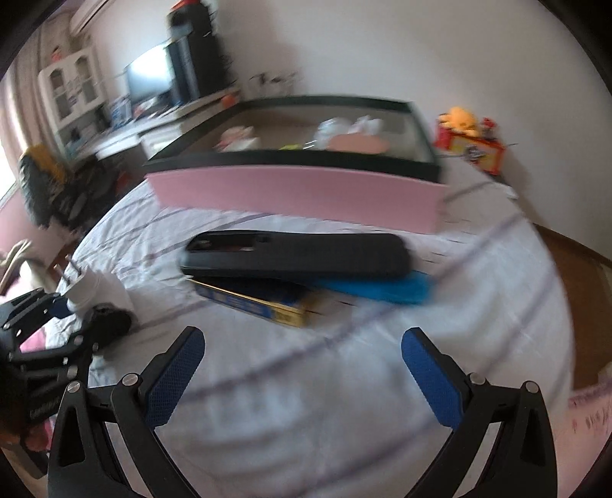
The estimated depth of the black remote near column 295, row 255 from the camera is 0.13 m.
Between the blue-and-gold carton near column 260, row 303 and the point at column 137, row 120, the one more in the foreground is the blue-and-gold carton near column 260, row 303.
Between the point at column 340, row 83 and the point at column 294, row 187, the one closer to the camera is the point at column 294, row 187.
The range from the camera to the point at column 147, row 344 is 0.12 m.
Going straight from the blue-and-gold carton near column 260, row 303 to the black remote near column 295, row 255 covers 0.03 m.
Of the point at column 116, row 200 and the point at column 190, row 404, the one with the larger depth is the point at column 116, row 200.
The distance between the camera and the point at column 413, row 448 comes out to 0.07 m.
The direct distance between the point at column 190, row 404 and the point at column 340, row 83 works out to 1.30 m.
